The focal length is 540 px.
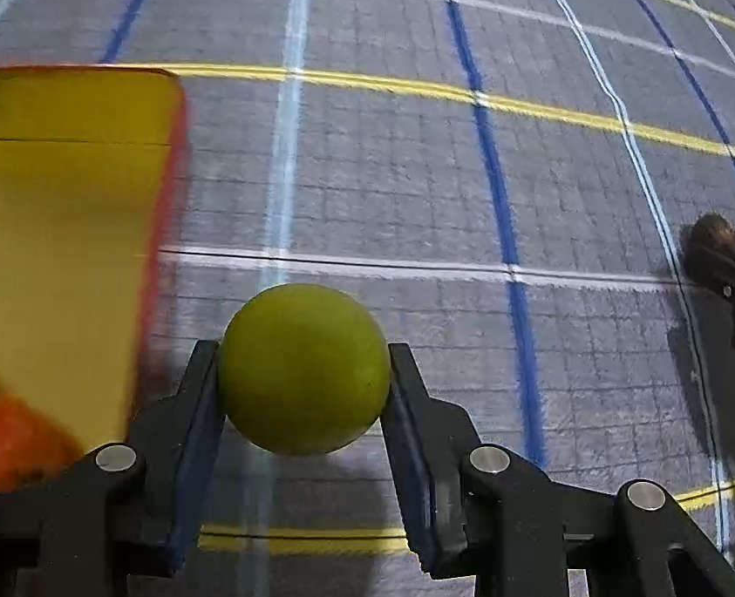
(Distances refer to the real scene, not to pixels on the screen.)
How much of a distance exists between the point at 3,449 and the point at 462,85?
0.280m

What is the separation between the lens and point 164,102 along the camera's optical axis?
0.196m

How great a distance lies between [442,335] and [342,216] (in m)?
0.067

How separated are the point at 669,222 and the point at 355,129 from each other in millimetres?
184

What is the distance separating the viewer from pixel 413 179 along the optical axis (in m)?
0.245

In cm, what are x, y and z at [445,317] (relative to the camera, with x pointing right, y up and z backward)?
(3.2, -0.8, -21.5)

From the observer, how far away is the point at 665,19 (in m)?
0.389

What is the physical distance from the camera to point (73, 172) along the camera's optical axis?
0.691 ft

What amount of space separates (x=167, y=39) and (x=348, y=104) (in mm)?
113

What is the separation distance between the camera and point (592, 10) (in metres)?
0.362

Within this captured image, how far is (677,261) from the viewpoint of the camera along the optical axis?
0.838 feet

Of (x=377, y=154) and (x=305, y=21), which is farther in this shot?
(x=305, y=21)

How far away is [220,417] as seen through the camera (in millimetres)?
105

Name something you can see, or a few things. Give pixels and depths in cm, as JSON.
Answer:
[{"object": "grey-blue checked tablecloth", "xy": [385, 151], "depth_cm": 25.0}, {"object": "gold-lined tin", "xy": [19, 186], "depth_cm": 20.2}]

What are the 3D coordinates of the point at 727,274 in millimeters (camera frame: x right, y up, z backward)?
(179, 4, -222)

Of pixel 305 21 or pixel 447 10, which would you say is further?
pixel 447 10

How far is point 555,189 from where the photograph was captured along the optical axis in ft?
0.851

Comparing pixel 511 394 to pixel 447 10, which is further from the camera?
pixel 447 10
